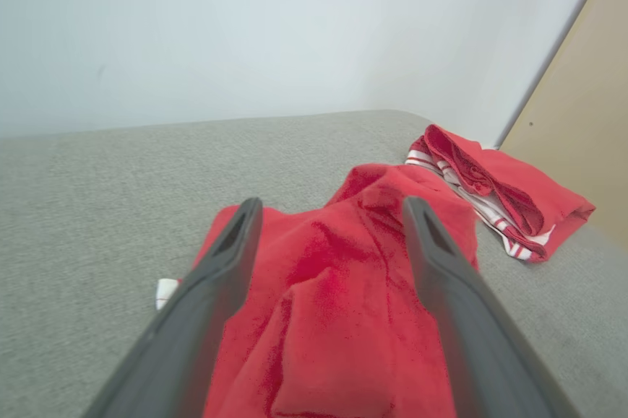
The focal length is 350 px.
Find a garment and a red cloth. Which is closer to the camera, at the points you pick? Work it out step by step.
Garment: pixel (527, 207), depth: about 33.5 cm
Red cloth: pixel (331, 375), depth: about 10.6 cm
Comparison: 10.6 < 33.5
Closer: red cloth
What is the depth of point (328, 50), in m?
0.62
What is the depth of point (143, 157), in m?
0.29
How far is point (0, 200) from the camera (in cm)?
21.2
